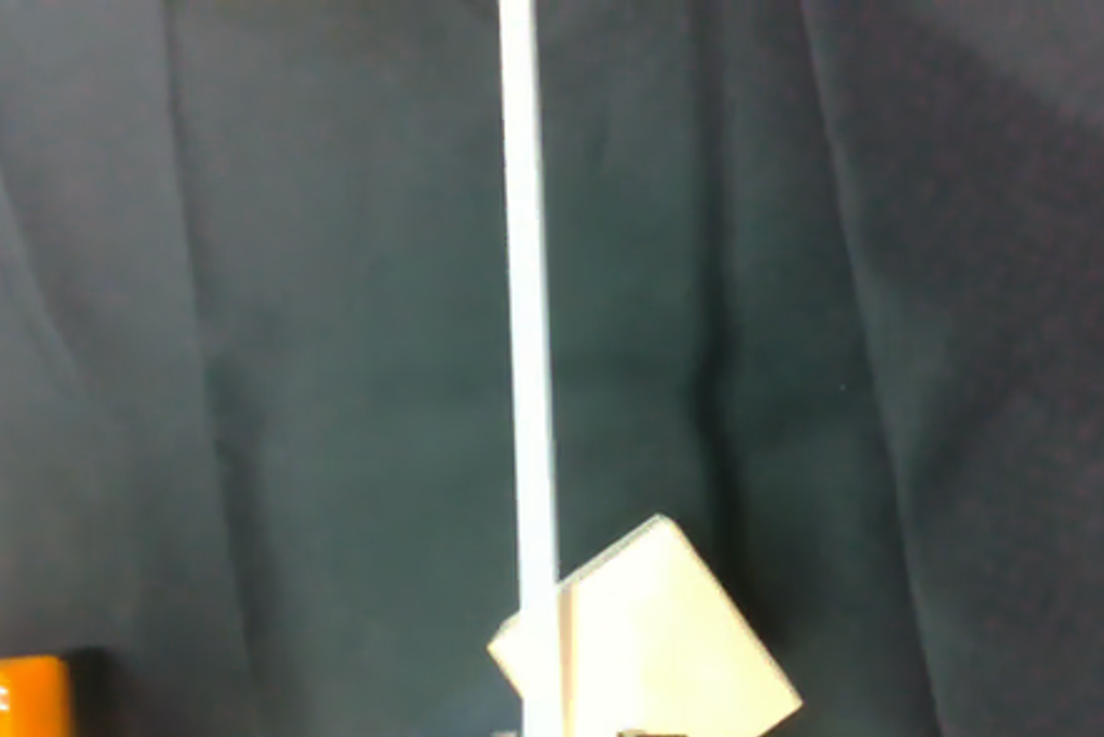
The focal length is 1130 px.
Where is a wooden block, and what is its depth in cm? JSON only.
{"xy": [670, 670], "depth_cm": 29.7}
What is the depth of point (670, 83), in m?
0.364
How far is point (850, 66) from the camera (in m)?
0.365
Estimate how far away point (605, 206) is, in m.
0.362
